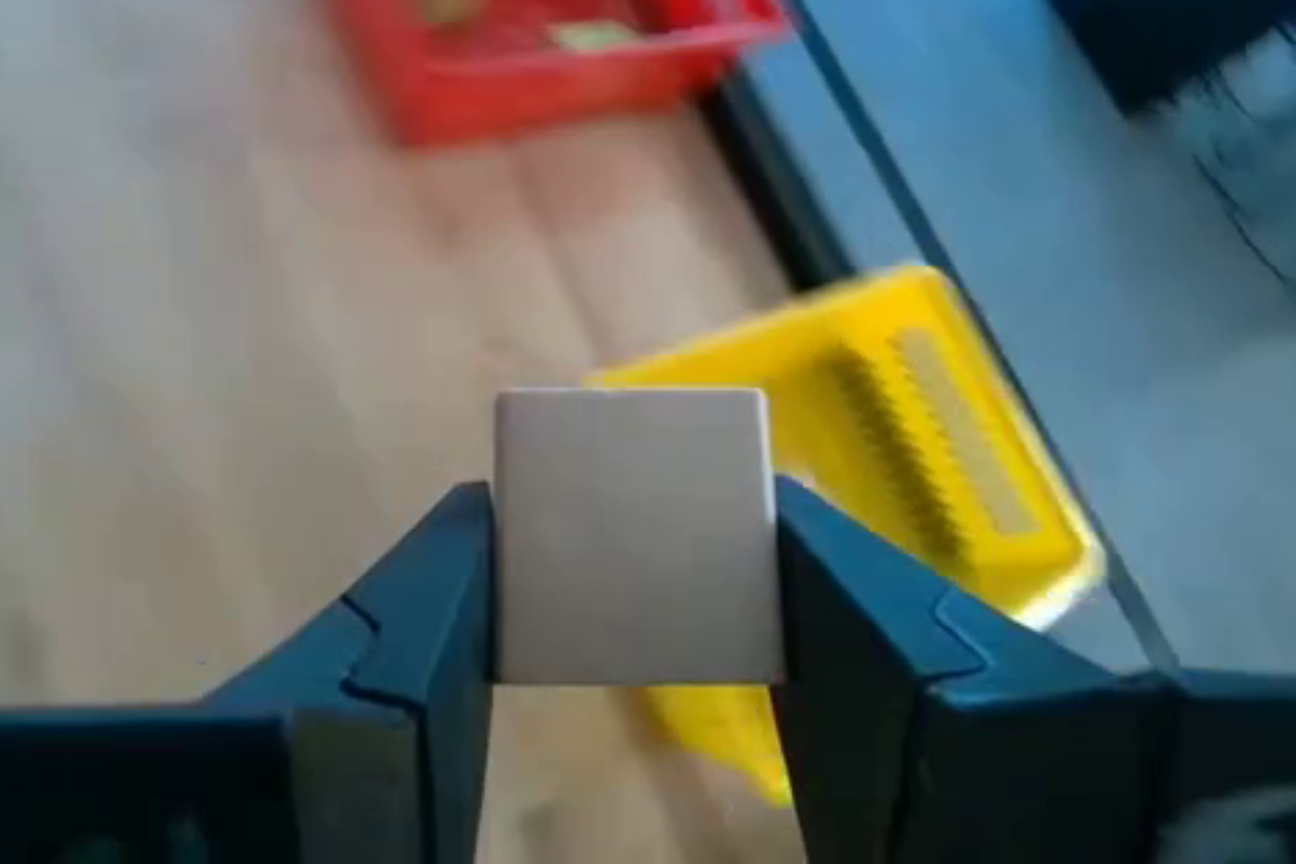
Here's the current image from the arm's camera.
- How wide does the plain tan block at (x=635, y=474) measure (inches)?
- Roughly 1.1 inches.
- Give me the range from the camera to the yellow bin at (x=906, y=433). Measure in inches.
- Roughly 12.7 inches.
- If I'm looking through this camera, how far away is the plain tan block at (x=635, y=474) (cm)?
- Roughly 9.3 centimeters.
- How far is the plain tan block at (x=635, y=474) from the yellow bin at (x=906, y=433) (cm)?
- Roughly 26.2 centimeters.
